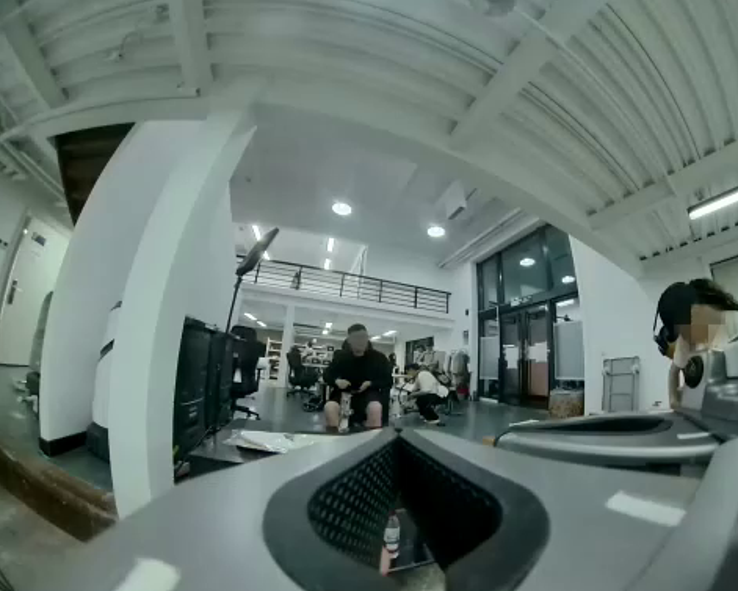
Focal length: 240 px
What distance is the surface at 607,372 from the camera at?
a) 9.0 feet
b) 5.4 feet

a

Which is farther out, the surface at 318,187 or the person near 356,375?
a) the surface at 318,187
b) the person near 356,375

a

Camera-to-surface at 517,151 range?
a) 5.2 feet
b) 1.5 feet
c) 0.8 feet
d) 2.8 feet

a

How far away from the viewer does the surface at 594,157 sit?
a) 2.5 feet
b) 4.8 feet
c) 17.6 feet
d) 9.2 feet

b

Which is farther from the spot the photo was taken from, the surface at 315,282 or the surface at 583,213?
a) the surface at 315,282
b) the surface at 583,213

a

Give me the range from the camera to the surface at 564,301.
a) 7.8 feet
b) 13.9 feet

b

